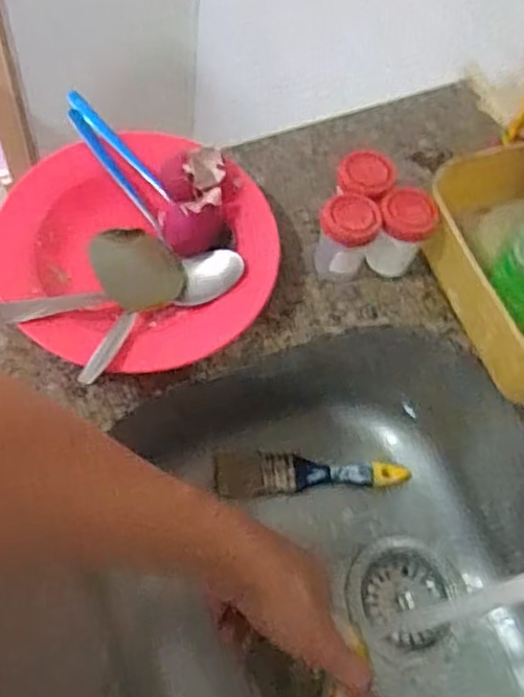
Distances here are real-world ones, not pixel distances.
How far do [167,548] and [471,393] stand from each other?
1.261 ft

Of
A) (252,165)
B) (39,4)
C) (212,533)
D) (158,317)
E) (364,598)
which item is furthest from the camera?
(39,4)

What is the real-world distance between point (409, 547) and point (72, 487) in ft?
1.433

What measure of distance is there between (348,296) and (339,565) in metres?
0.272

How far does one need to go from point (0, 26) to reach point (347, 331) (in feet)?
3.463

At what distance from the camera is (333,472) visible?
0.703 metres

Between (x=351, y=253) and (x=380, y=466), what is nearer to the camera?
(x=351, y=253)

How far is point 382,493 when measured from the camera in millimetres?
703

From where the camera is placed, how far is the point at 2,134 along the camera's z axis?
54.09 inches

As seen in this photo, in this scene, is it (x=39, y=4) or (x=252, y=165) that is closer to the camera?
(x=252, y=165)

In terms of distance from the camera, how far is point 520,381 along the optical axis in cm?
51.2

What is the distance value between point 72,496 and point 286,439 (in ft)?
1.264

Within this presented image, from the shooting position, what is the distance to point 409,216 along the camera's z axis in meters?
0.522

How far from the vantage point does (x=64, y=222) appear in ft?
1.739

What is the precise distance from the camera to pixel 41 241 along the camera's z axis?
53.1 centimetres

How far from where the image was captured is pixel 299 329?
21.44 inches

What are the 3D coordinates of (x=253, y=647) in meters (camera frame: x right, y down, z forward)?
(-0.008, 0.198, 0.485)

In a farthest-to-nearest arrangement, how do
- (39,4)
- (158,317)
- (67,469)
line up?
(39,4) > (158,317) > (67,469)

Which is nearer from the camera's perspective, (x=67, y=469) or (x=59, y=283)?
(x=67, y=469)

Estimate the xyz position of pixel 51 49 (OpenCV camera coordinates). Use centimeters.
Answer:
(-40.9, -58.3, 127.4)

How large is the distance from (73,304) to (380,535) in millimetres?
378

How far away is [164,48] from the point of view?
1321mm

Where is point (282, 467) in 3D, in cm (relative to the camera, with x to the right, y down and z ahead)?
(1.8, 11.5, 70.1)
